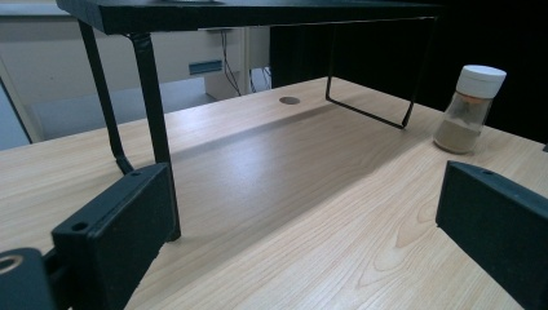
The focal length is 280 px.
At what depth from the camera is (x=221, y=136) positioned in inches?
22.35

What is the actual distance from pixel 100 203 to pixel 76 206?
0.383 m

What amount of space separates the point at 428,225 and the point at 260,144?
31.1 centimetres

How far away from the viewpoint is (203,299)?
26.7 cm

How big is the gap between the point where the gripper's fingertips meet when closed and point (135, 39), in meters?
0.158

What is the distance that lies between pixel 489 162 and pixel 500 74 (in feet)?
0.510

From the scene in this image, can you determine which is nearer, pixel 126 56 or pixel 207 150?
pixel 207 150

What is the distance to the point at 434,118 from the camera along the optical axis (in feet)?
2.230

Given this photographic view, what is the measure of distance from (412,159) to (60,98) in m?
1.658

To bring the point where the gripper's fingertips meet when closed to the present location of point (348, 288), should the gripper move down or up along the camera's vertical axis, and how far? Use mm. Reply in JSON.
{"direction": "down", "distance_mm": 127}

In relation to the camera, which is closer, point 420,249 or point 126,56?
point 420,249

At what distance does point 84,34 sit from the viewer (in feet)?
1.096

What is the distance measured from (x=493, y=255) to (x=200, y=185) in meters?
0.388

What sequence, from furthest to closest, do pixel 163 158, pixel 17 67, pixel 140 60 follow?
pixel 17 67 → pixel 163 158 → pixel 140 60

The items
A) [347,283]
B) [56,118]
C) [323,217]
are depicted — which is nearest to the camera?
[347,283]

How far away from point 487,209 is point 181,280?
280 millimetres

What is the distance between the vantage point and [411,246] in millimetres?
333

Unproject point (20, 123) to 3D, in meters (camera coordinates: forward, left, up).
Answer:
(1.348, 1.230, 0.155)

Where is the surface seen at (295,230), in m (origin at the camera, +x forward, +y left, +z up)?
(0.350, -0.026, -0.094)

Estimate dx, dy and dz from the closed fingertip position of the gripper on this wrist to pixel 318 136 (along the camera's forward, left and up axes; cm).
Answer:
(46.7, -8.2, 4.7)

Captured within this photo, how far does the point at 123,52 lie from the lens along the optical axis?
1.506 metres

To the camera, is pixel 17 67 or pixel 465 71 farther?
pixel 17 67

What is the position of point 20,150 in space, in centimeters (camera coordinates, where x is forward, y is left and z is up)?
(49.1, 44.8, 0.9)

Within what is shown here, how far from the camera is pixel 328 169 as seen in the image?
473mm

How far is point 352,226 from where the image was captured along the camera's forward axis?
35.9 cm

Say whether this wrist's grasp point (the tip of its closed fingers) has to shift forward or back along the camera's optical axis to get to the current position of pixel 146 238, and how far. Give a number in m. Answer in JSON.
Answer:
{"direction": "back", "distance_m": 0.037}

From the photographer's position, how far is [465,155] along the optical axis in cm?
52.8
